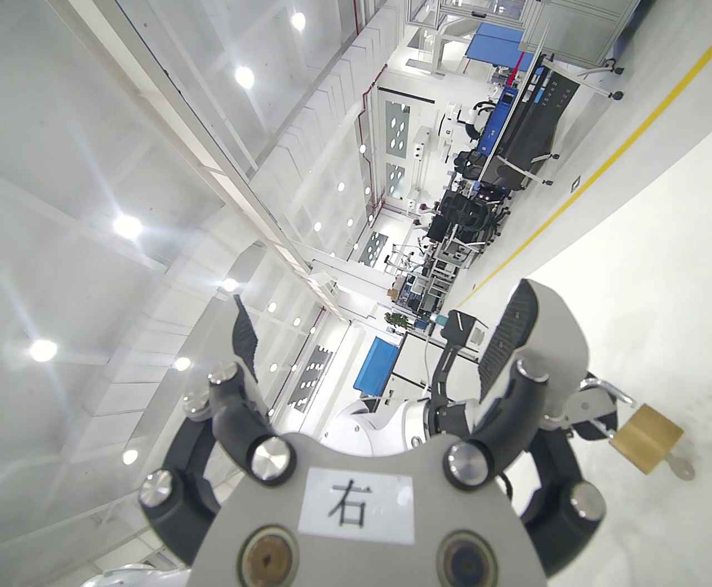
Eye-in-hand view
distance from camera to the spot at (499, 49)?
3.47 metres
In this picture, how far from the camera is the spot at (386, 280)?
6.31 metres
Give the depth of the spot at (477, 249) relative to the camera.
5.05 metres
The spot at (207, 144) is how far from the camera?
2.68 metres
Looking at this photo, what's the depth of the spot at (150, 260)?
3.33 metres
